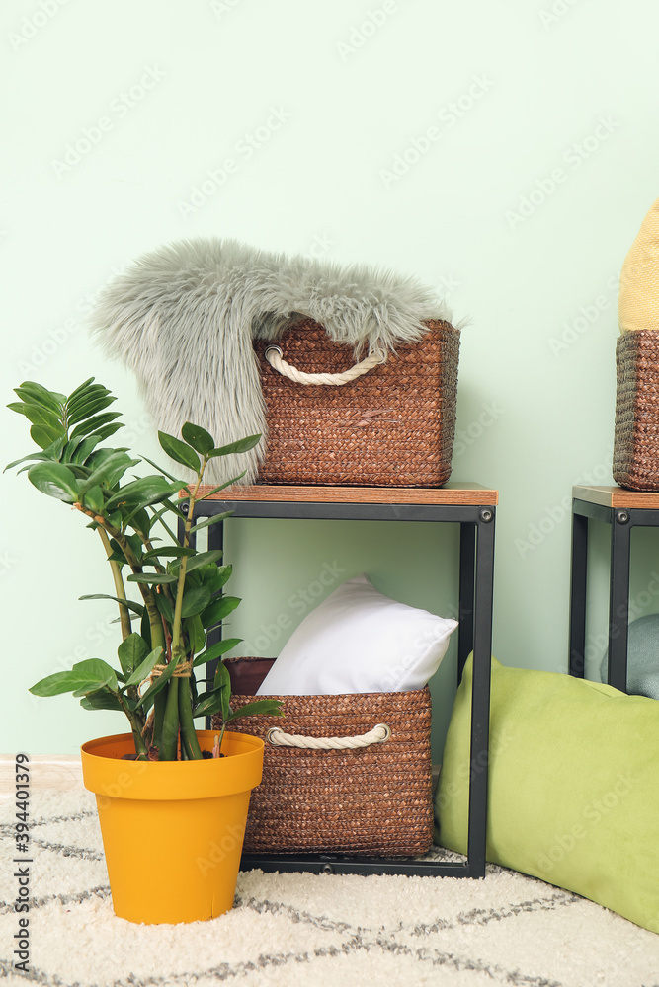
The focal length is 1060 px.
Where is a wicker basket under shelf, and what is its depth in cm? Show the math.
Location: (342, 777)
Opposite edges: (215, 727), (431, 781)
Size in pixels = √((431 − 215)² + (781 − 727)²) = 223 px
Real size ≈ 30.6 cm
Depth = focal length × real size / size in pixels = 1060 × 30.6 / 223 = 145.5 cm
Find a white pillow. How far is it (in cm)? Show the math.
Location: (359, 645)
Opposite edges: (264, 679), (455, 626)
Size in pixels = √((455 − 264)² + (679 − 626)²) = 198 px
Real size ≈ 28.4 cm
Depth = focal length × real size / size in pixels = 1060 × 28.4 / 198 = 152.0 cm
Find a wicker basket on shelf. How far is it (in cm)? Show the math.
Location: (361, 411)
Opposite edges: (268, 417), (453, 407)
Size in pixels = √((453 − 268)² + (417 − 407)²) = 185 px
Real size ≈ 26.2 cm
Depth = focal length × real size / size in pixels = 1060 × 26.2 / 185 = 150.1 cm
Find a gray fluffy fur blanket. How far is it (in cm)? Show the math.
Location: (222, 319)
Opposite edges: (107, 354), (433, 292)
Size in pixels = √((433 − 107)² + (354 − 292)²) = 332 px
Real size ≈ 45.1 cm
Depth = focal length × real size / size in pixels = 1060 × 45.1 / 332 = 144.0 cm
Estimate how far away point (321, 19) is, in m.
1.802
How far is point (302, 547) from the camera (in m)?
1.821
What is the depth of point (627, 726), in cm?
139.5
